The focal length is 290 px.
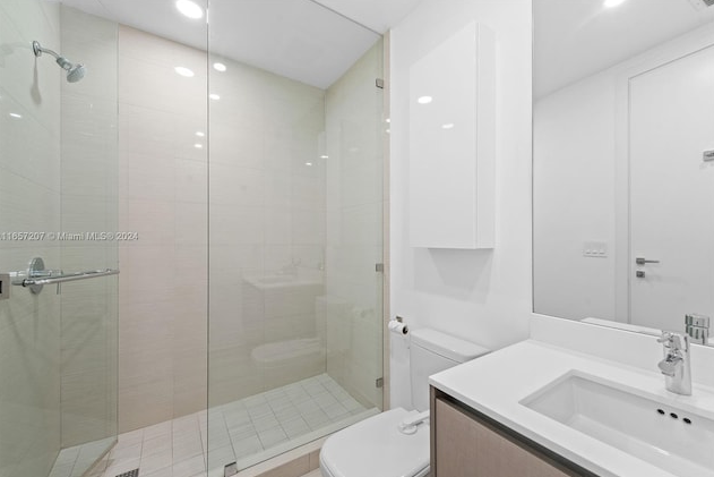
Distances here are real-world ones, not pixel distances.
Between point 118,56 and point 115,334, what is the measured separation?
166 cm

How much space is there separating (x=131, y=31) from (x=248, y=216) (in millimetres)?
1487

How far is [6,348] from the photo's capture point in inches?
41.1

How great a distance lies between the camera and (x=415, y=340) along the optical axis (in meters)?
1.42

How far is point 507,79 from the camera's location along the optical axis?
1203mm

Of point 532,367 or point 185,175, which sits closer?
point 532,367

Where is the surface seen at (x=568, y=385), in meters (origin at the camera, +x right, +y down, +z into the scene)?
(0.63, 0.44, 0.88)

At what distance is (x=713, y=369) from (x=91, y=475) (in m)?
2.51

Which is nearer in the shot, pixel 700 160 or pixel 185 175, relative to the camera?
pixel 700 160

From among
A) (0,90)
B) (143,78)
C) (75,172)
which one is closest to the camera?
(0,90)

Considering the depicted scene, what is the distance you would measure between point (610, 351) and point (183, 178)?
2.33 metres

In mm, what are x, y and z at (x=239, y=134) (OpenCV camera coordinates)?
(-614, -543, 1519)

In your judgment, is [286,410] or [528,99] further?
[286,410]

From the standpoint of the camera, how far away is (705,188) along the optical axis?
778mm

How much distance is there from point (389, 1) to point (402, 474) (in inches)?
86.6

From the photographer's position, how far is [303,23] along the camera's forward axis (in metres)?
1.64

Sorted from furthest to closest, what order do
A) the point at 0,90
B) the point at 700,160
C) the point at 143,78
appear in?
the point at 143,78
the point at 0,90
the point at 700,160

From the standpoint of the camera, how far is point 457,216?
4.13ft

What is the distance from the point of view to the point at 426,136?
140 centimetres

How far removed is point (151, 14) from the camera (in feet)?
5.64

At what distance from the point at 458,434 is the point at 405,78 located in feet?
5.68

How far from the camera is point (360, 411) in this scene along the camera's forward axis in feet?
5.93

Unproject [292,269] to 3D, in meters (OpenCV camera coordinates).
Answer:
(-0.36, 0.17, 1.64)
